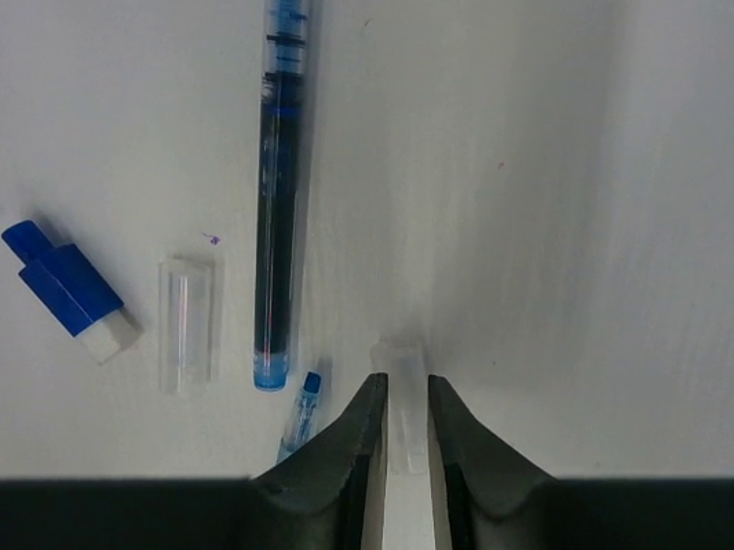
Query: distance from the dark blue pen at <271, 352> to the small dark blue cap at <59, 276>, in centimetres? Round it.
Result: Straight line: 6 centimetres.
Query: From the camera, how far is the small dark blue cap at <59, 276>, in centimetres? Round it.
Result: Somewhere near 15 centimetres.
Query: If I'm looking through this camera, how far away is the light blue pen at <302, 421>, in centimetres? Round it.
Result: Roughly 16 centimetres.
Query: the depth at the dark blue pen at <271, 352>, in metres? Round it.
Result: Estimated at 0.15 metres.
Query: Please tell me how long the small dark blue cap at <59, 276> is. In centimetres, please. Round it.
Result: About 3 centimetres.
